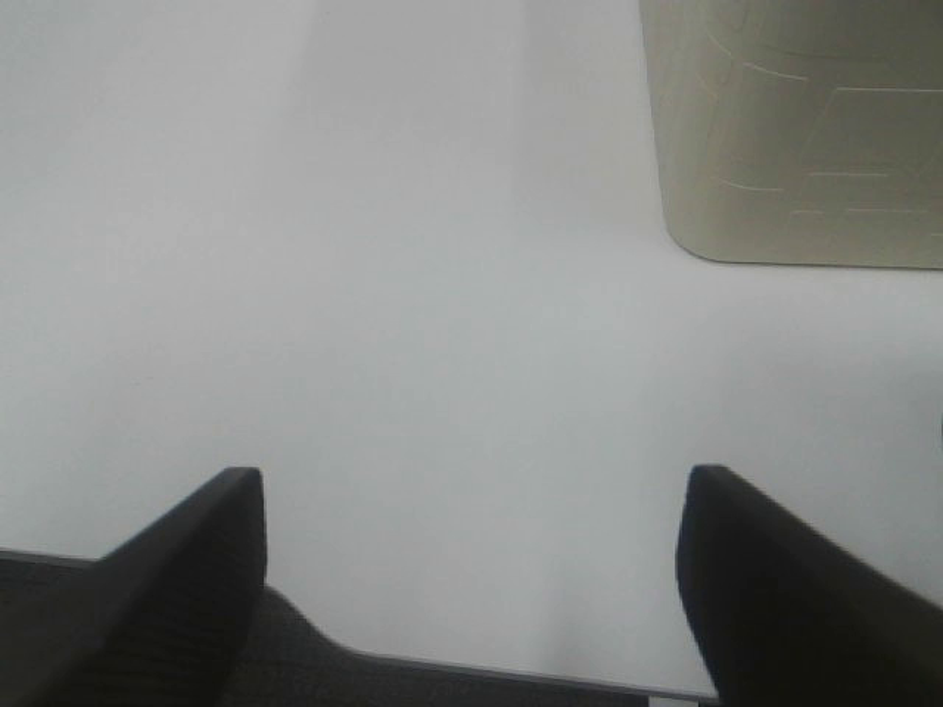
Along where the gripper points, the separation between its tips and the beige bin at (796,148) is 236 mm.
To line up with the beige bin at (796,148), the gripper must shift right.
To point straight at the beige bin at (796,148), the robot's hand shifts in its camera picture up.
